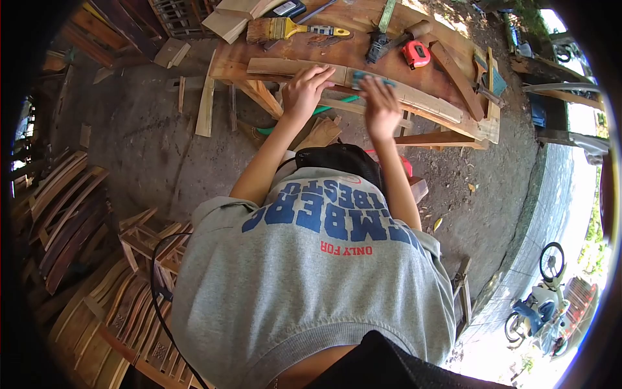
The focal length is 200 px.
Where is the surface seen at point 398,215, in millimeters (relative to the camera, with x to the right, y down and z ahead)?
(169, 36, 375)

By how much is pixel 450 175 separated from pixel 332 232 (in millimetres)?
1496

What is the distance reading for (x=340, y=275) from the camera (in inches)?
7.46

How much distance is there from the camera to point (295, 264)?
0.581 ft

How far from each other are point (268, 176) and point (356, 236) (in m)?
0.20

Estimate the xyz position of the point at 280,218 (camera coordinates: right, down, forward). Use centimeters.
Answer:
(-3.5, 2.1, 20.4)

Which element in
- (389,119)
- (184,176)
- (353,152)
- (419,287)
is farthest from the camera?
(184,176)

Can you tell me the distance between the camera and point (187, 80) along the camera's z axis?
101.6 cm

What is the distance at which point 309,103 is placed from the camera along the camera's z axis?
343mm

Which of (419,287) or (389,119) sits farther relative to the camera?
(389,119)

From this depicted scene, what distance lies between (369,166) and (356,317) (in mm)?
322

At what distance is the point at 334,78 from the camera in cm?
35.2

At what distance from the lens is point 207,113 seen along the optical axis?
44.25 inches

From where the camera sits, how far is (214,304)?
0.15m

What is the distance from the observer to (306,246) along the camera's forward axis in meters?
0.19

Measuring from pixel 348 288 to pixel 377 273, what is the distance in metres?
0.04

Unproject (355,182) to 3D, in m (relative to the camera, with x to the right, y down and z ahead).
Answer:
(0.073, -0.027, 0.342)

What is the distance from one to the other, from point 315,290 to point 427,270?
15.5 cm

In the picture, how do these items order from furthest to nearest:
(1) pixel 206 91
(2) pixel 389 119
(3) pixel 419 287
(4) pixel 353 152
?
1. (1) pixel 206 91
2. (4) pixel 353 152
3. (2) pixel 389 119
4. (3) pixel 419 287

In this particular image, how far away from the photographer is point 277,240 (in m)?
0.19

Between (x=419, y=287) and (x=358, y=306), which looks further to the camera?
(x=419, y=287)

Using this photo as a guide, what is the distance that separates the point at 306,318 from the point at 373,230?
134 mm

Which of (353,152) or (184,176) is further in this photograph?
(184,176)
